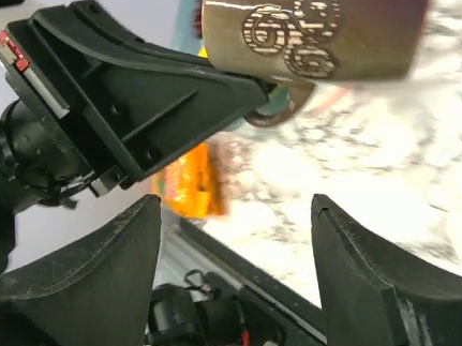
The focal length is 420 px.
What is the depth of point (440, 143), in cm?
37.1
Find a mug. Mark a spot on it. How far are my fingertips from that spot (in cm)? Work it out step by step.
Where the fingertips would meet: pixel (235, 205), depth ≈ 14.9 cm
Mug: pixel (306, 9), depth ≈ 16.1 cm
Forward = object depth - fingertip depth = 16.1 - 14.9 = 1.2 cm
Right of the fingertips ≈ 2.7 cm
Down from the fingertips ≈ -7.4 cm
Distance = √(forward² + right² + down²) = √(1.2² + 2.7² + (-7.4)²) = 8.0 cm
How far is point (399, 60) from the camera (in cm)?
16.5
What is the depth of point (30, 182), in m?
0.25
